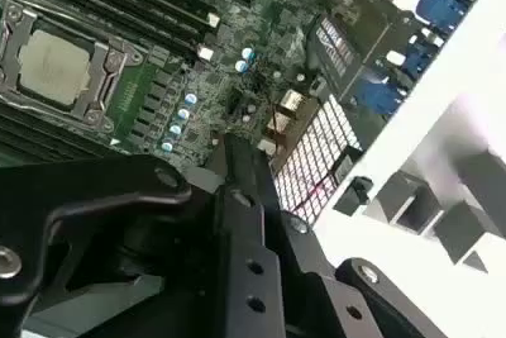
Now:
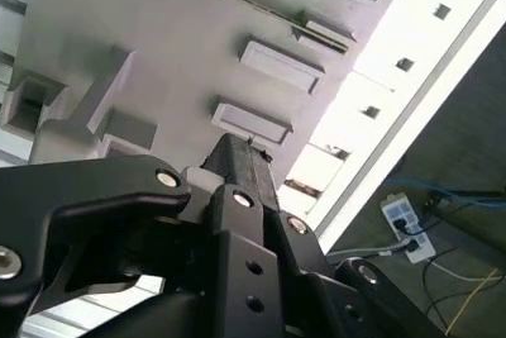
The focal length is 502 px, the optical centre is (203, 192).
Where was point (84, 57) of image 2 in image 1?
[454, 160]
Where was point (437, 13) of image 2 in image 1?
out of view
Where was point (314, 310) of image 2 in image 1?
on the gripper
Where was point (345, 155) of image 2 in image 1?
out of view
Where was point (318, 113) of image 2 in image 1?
out of view
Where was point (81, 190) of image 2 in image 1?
on the gripper
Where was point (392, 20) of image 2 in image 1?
out of view
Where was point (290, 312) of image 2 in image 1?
on the gripper
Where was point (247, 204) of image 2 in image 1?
moved
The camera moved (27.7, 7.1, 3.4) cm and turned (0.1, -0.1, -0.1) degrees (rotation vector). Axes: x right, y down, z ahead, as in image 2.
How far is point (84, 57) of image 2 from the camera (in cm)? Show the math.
Same point in image 1: (454, 160)
Lens distortion: small
Corrected for the turn = (454, 160) rotated by (-0.1, 0.1, 0.1) degrees = (455, 161)
Parallax in x = 455 - 84 = 371 px
Pixels from centre = 455 - 203 = 252 px
Depth = (focal length * move right - pixels from centre * move ahead) / parallax = (502 * 27.7 - 252 * 3.4) / 371 = (13905.4 - 856.8) / 371 = 13048.6 / 371 = 35.2 cm
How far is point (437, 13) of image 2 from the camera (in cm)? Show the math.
Same point in image 1: out of view, so can't triangulate
Estimated depth ≈ 33.6 cm
